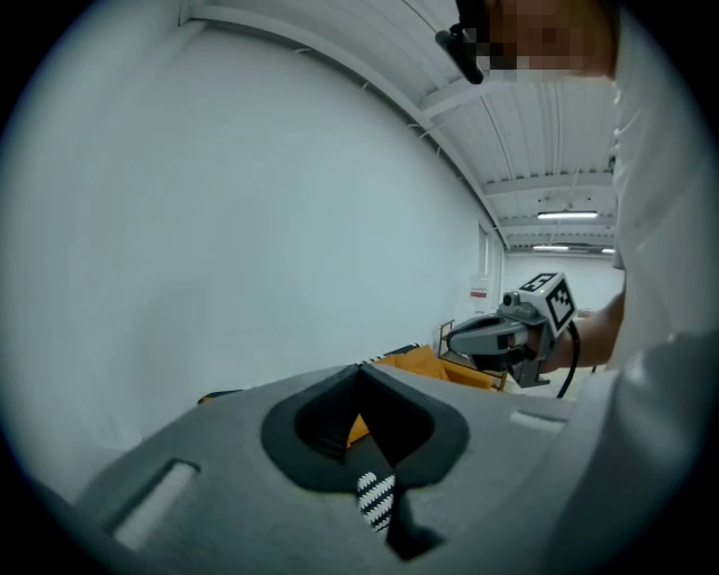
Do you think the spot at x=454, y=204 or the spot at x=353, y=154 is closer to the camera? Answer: The spot at x=353, y=154 is nearer.
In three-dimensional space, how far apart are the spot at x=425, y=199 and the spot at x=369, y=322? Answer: Looks like 125.0cm.
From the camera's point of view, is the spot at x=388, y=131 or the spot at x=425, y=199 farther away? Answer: The spot at x=425, y=199 is the farther one.
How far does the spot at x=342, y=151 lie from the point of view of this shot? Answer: The spot at x=342, y=151 sits about 89.1cm away.
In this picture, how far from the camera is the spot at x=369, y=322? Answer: Roughly 109.5cm.
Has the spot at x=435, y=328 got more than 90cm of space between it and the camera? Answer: yes
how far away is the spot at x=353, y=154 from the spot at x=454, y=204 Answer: About 156.7cm apart.
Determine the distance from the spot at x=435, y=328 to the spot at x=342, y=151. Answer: Around 177.8cm.
